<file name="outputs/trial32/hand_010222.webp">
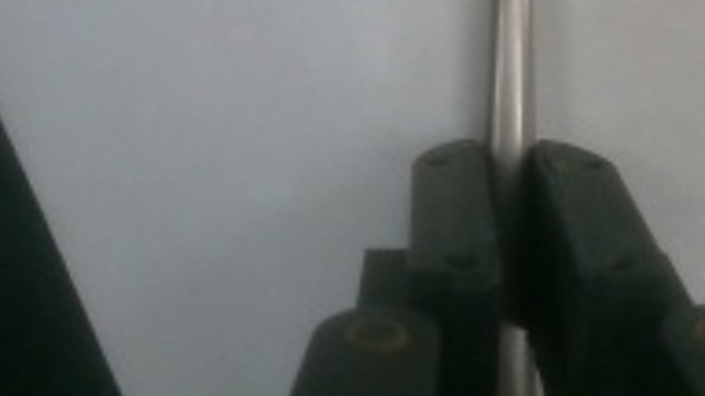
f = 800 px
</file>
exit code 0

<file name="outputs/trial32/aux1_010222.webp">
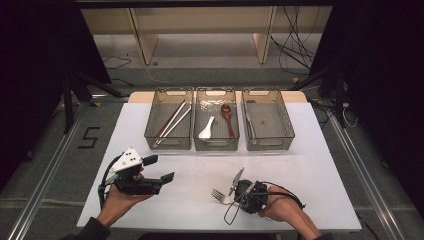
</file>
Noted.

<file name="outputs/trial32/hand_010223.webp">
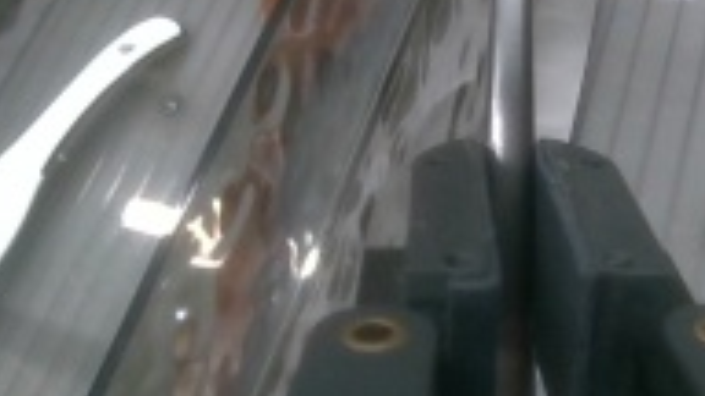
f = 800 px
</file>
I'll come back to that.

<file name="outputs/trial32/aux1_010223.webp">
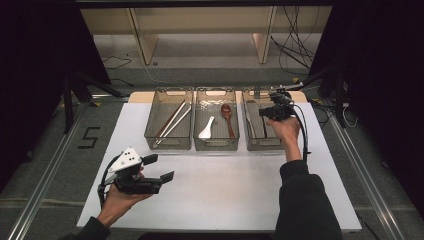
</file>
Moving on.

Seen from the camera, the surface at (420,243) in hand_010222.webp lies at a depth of 77 mm.
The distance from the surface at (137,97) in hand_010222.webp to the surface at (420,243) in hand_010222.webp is 56 mm.
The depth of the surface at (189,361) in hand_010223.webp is 184 mm.
